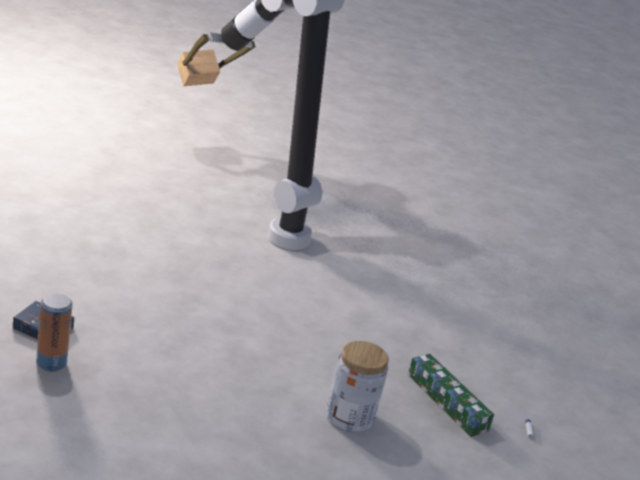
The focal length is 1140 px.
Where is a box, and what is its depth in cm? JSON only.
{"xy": [451, 395], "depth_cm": 206.4}
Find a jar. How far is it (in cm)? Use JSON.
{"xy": [357, 386], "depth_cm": 193.1}
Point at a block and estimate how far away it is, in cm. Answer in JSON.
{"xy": [199, 68], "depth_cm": 259.1}
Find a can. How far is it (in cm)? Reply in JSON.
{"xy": [54, 332], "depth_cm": 192.9}
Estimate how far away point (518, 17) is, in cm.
429.8
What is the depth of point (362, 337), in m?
2.246
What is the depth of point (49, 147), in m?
2.688
